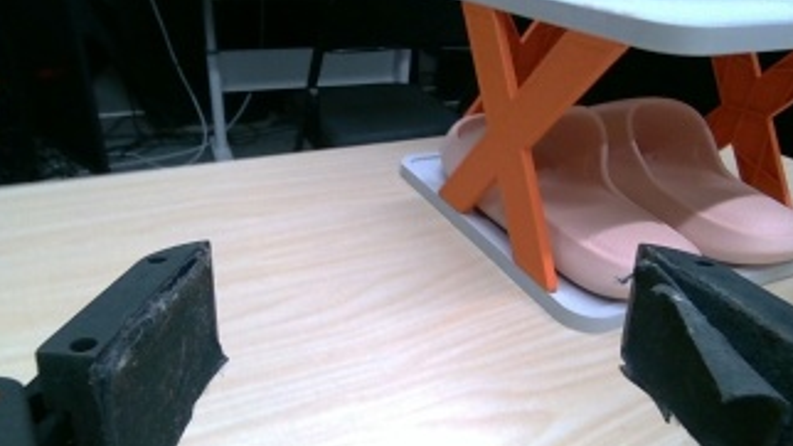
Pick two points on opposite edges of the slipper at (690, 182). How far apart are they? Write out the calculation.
Physical size ≈ 16.0 cm
Endpoints: (609, 103), (771, 261)
Size in the image = sqrt((771 - 609)^2 + (261 - 103)^2) = 226 px
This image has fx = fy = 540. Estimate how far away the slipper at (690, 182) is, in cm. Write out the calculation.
Depth = focal length * physical size / size in the image = 540 * 16.0 / 226 = 38.2 cm
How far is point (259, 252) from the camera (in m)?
0.376
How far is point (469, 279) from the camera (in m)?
0.361
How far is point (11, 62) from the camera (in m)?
1.714
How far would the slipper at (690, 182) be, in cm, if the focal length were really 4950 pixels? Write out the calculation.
Depth = focal length * physical size / size in the image = 4950 * 16.0 / 226 = 350.4 cm
